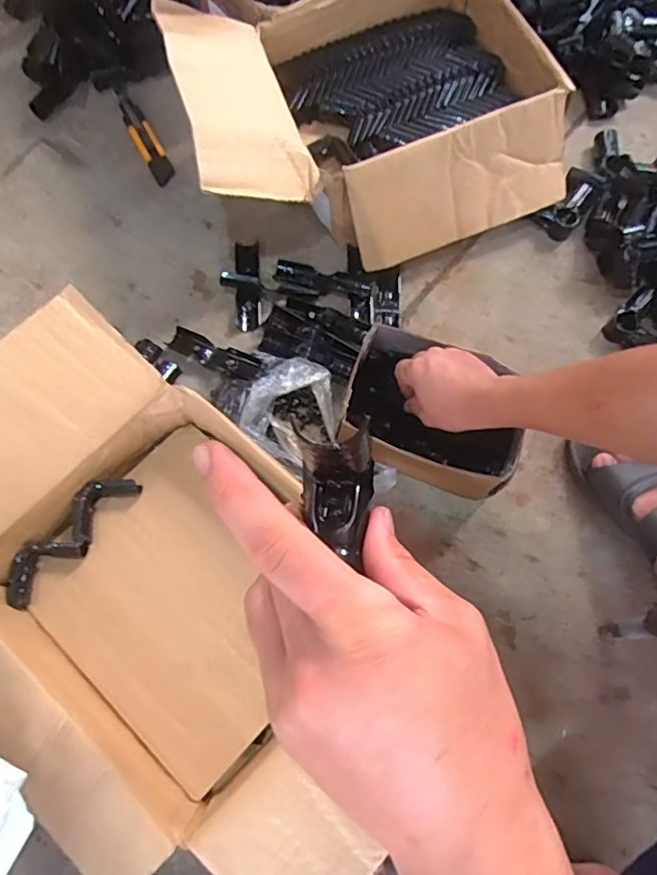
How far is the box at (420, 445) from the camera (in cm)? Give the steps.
Edges: (349, 378), (522, 447)
Real size ≈ 21.7 cm
Apparent size = sqrt((522 - 349)^2 + (447 - 378)^2) = 186 px
Focal length ≈ 580 px
Depth = focal length * real size / apparent size = 580 * 21.7 / 186 = 67.7 cm
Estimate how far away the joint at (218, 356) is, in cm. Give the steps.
Edges: (171, 339), (258, 373)
Real size ≈ 11.7 cm
Apparent size = sqrt((258 - 171)^2 + (373 - 339)^2) = 93 px
Depth = focal length * real size / apparent size = 580 * 11.7 / 93 = 73.0 cm
